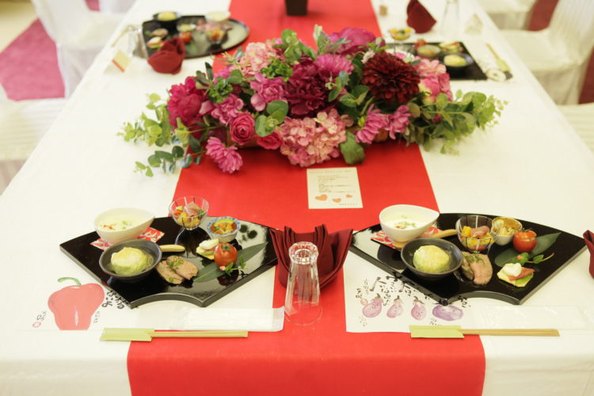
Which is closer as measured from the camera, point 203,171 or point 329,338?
point 329,338

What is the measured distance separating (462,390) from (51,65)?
3.95 m

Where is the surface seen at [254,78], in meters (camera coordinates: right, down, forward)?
(-0.11, -0.32, 1.52)

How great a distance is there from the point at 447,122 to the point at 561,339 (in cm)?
73

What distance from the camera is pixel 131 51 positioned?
224 centimetres

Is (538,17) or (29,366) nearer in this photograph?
(29,366)

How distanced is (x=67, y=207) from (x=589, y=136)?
181 centimetres

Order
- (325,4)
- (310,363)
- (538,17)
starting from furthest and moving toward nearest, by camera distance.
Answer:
(538,17) → (325,4) → (310,363)

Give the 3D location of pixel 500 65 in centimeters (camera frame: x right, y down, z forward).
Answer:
(74, -48, 208)

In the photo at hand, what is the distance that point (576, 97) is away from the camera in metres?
2.74

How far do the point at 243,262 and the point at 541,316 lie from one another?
1.88 ft

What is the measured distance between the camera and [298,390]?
1017 millimetres

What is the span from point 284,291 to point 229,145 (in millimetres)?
577

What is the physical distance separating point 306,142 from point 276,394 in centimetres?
69

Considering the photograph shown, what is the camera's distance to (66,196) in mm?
1466

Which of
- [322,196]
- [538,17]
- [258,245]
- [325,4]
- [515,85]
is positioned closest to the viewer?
[258,245]

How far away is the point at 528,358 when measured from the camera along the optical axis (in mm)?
990

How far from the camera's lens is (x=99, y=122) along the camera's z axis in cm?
183

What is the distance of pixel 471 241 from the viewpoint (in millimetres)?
1176

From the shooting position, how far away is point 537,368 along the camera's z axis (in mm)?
999

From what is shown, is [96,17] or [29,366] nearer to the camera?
[29,366]

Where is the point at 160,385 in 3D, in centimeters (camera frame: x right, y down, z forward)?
(-24, 33, 101)

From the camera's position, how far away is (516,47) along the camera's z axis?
2812 mm
